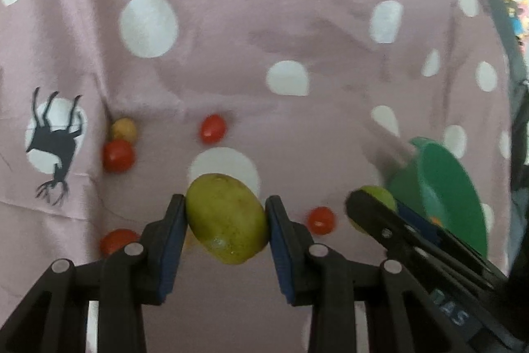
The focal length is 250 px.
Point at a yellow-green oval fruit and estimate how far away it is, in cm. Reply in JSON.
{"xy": [227, 221], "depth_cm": 10.0}
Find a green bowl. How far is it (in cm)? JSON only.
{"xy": [435, 186], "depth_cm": 29.4}
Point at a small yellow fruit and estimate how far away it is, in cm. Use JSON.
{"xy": [122, 128], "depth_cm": 21.2}
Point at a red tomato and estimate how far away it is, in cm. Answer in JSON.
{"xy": [321, 221], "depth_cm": 21.5}
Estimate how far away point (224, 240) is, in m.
0.099
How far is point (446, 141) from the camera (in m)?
0.375
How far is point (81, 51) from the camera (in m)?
0.202
